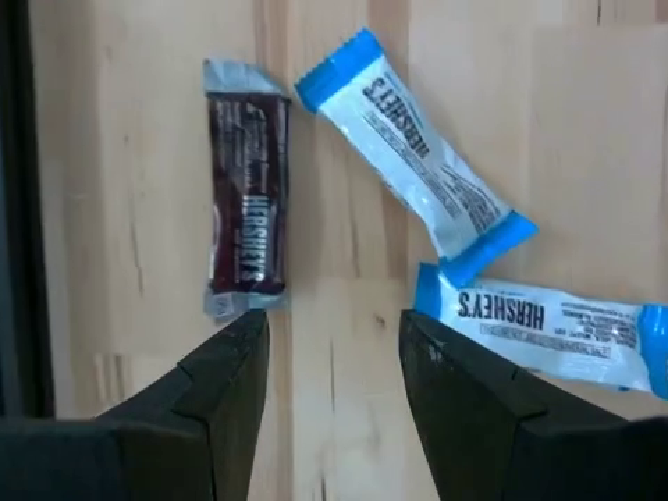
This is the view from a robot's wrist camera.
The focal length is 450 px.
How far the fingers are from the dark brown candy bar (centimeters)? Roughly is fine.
Around 7cm, I'd say.
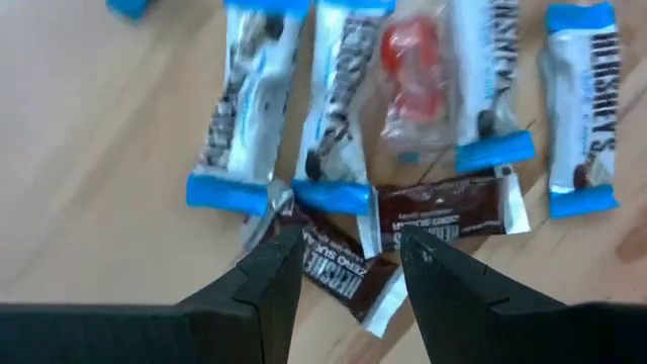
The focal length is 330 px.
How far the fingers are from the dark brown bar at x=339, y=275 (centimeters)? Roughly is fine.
Around 3cm, I'd say.
